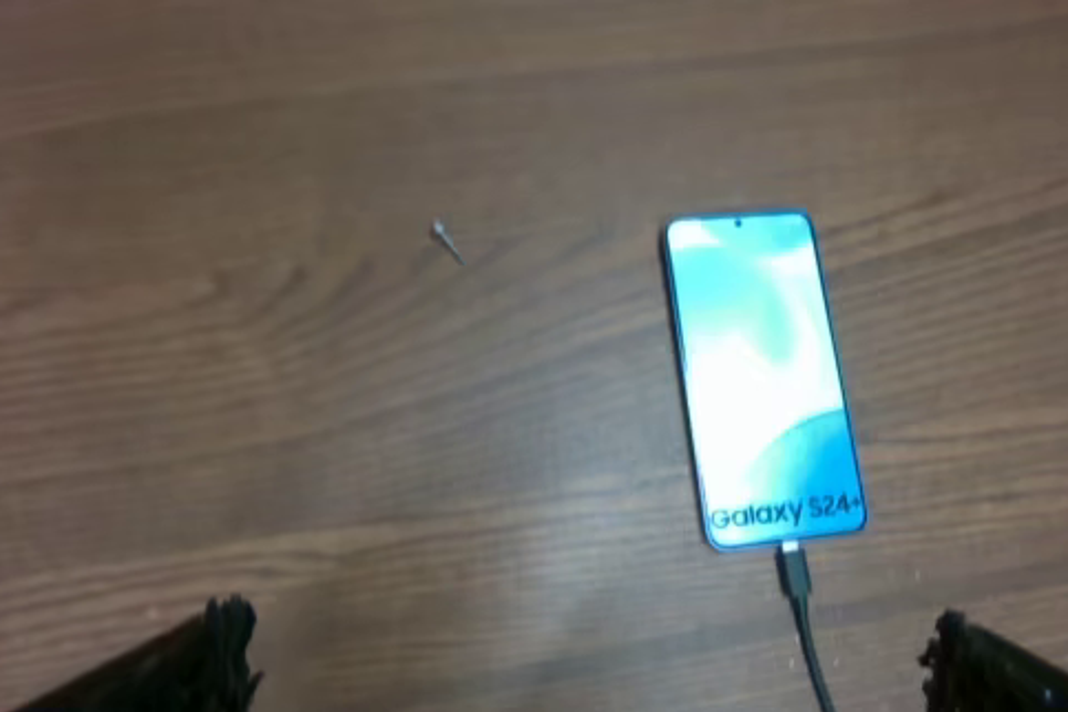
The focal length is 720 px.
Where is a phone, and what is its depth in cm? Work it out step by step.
Pixel: (759, 363)
Endpoints: (738, 215), (788, 541)
Apparent span = sqrt((788 - 738)^2 + (541 - 215)^2) = 330 px
Physical span: about 15.6 cm
Distance = focal length * physical span / apparent span = 720 * 15.6 / 330 = 34.0 cm
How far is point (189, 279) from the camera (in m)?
0.325
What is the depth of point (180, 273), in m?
0.326
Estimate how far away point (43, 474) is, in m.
0.301
